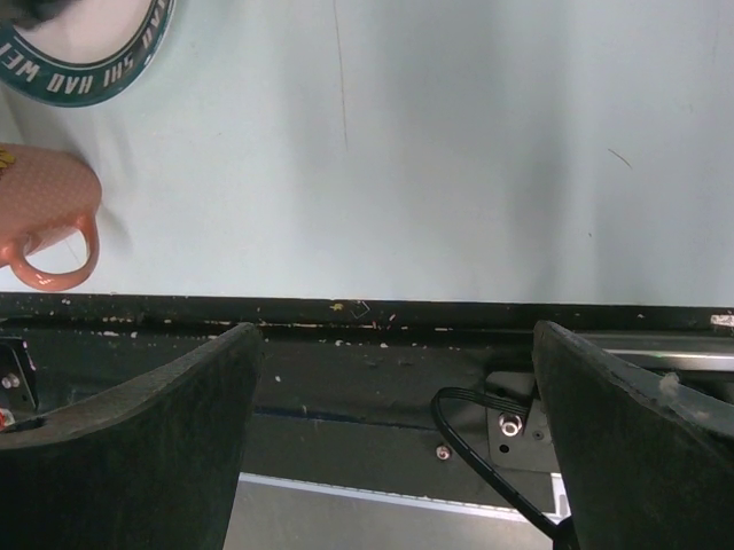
Question: Gripper yanks the mug near x=4, y=199 sideways, camera view: which way does it go, left or right?
Answer: right

Question: To slide the plate near x=71, y=62 toward the centre of the photo, which side of it should I push, left or right?
Answer: left

